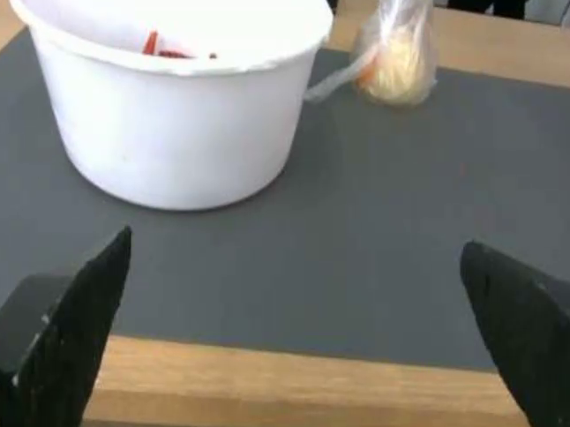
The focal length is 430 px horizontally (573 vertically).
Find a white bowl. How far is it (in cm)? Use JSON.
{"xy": [169, 133], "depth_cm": 25.9}
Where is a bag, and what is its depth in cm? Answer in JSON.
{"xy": [393, 67], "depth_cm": 44.0}
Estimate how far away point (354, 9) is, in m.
0.69
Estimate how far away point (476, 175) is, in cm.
38.9
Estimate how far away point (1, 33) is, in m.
0.45
